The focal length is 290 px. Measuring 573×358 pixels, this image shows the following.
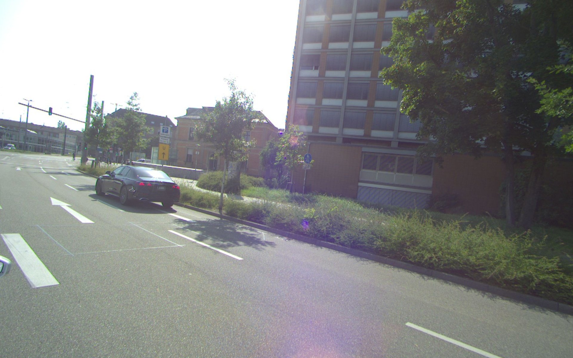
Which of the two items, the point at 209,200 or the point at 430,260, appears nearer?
the point at 430,260

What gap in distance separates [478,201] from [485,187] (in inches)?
43.9

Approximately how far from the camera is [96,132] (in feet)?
91.8

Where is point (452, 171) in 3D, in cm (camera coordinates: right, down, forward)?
(1286, -118, 2297)

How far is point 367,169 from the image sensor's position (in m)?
25.5

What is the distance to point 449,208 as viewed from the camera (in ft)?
71.3

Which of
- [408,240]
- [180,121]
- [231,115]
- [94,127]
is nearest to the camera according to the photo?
[408,240]

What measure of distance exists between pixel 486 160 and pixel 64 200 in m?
25.8

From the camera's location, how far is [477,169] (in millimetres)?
22400

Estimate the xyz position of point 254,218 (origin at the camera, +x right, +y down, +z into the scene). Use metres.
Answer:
(-1.24, 1.12, 10.86)

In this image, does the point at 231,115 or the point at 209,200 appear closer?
the point at 231,115

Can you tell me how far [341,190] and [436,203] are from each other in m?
7.59

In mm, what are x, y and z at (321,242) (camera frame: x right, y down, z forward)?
(930, 1475, 8095)

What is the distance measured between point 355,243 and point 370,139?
103 ft

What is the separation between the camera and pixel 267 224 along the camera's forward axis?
9980mm

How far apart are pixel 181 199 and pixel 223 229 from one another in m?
3.38

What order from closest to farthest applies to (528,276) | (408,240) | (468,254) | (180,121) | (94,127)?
(528,276)
(468,254)
(408,240)
(94,127)
(180,121)

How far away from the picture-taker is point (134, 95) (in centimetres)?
2068

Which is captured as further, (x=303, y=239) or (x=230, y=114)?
(x=230, y=114)

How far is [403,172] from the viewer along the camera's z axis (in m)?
24.4

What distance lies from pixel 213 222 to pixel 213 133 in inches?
164

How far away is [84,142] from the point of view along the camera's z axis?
28.3 m

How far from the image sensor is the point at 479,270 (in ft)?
19.5
